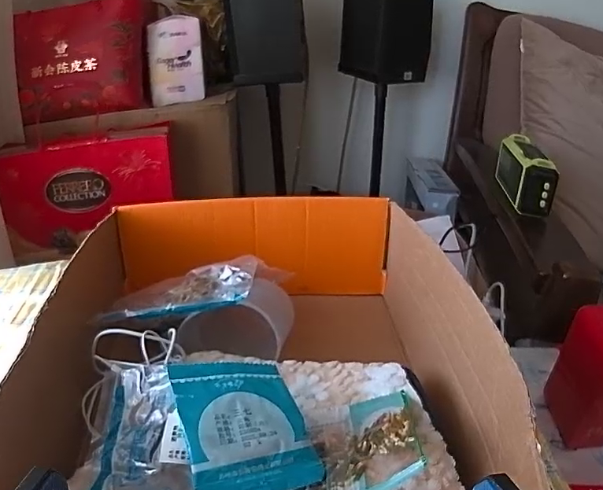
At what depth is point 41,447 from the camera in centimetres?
20.9

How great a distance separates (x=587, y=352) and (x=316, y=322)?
0.244m

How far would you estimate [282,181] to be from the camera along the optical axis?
1.071 m

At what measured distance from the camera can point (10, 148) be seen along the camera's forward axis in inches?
28.66

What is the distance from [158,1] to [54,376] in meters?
0.791

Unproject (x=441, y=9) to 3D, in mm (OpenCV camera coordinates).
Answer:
(340, -586, 1052)

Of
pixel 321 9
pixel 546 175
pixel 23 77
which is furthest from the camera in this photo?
pixel 321 9

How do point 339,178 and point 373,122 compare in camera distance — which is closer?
point 373,122

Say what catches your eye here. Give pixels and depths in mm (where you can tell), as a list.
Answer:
- white cable [109, 333]
- clear cup [236, 325]
- pale fluffy mat [438, 479]: 212 mm
- teal packet [244, 431]: 218 mm

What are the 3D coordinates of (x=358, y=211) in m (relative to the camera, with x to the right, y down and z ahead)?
(0.048, -0.029, 0.406)

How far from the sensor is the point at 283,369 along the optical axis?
0.301 meters

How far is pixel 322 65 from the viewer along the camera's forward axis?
3.623ft

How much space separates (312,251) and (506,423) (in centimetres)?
24.0

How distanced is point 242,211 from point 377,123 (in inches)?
29.83

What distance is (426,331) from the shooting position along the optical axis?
33.4 cm

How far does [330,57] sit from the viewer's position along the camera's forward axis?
1.099 m

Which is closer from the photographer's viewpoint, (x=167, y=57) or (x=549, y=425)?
(x=549, y=425)

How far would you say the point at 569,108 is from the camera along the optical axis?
0.876 metres
